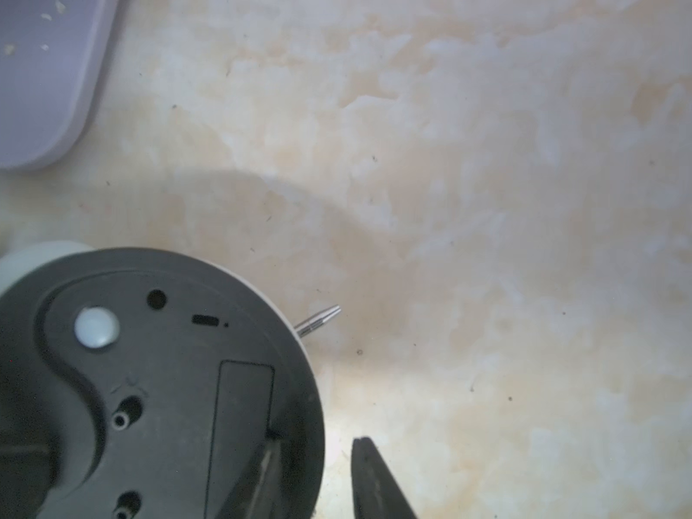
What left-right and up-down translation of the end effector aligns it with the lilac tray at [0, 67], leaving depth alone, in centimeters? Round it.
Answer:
Centering the claw on the lilac tray means moving it 14 centimetres left and 11 centimetres up.
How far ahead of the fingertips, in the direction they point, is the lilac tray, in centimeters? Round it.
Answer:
The lilac tray lies ahead of the gripper tips, along the gripper axis, by 9 centimetres.
